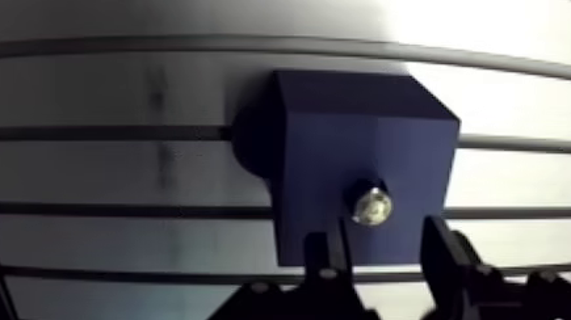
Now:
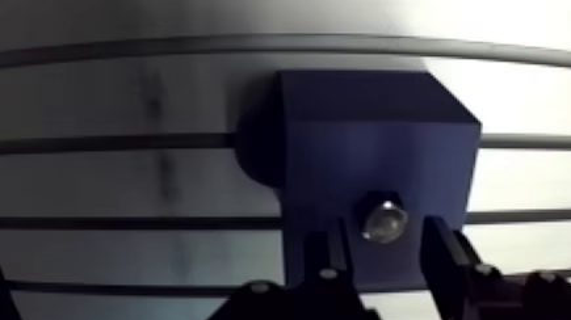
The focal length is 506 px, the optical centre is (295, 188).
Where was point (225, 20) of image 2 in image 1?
[227, 21]
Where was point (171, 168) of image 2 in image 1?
[169, 158]
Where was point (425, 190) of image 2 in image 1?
[409, 182]
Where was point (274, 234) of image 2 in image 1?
[266, 223]
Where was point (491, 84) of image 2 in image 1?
[470, 89]
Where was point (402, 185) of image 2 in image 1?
[388, 176]
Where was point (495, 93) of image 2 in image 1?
[474, 97]
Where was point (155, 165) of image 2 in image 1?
[154, 155]
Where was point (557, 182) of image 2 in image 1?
[528, 182]
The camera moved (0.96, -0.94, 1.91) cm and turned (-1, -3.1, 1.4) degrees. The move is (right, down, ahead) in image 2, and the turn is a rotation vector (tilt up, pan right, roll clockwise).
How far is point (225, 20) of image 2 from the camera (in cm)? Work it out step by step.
Match in image 1: (227, 21)
Lens distortion: too large to triangulate
Depth ≈ 22.4 cm
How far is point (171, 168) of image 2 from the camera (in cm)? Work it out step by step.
Match in image 1: (169, 158)
Lens distortion: small
With the camera's turn undone = (169, 158) rotated by (1, 3.1, -1.4) degrees = (197, 152)
Shift in x = 197 - 171 = 26 px
Pixels from centre = 197 - 295 = -98 px
Depth = (focal length × move right - pixels from centre × move ahead) / shift = (506 × 0.96 - (-98) × 1.91) / 26 = (485.76 - (-187.18)) / 26 = 672.94 / 26 = 25.9 cm
